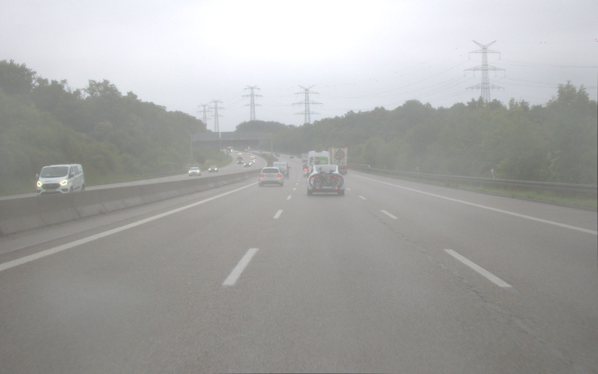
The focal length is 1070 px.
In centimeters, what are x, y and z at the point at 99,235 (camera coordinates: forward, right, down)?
(2335, -432, 114)

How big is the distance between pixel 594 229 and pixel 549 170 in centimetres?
3867

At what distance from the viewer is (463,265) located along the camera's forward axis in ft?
53.2

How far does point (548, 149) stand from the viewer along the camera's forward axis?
64.9 metres

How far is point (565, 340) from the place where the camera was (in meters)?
9.38

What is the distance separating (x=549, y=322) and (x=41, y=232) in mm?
16375

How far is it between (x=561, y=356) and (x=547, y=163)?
5669cm

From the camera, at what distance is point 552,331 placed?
9.99 meters

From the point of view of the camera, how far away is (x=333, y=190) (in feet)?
171

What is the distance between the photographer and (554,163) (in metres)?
63.4

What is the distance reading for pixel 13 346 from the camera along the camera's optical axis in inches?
360

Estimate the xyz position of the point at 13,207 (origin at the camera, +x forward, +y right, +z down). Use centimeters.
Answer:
(2396, -636, 54)

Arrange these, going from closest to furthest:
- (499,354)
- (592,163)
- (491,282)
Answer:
(499,354), (491,282), (592,163)

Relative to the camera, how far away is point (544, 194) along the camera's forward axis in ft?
154

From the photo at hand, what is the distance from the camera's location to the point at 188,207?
37516 mm

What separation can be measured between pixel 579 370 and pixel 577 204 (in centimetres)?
3254

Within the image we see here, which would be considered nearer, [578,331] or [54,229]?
[578,331]

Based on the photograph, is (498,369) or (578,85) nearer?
(498,369)

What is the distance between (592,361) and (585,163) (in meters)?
50.2

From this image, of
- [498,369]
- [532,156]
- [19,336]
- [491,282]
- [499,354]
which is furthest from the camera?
[532,156]

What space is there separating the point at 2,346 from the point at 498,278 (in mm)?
7656

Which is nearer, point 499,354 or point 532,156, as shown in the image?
point 499,354

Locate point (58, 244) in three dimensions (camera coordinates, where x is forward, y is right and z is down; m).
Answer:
(20.41, -4.56, 1.16)
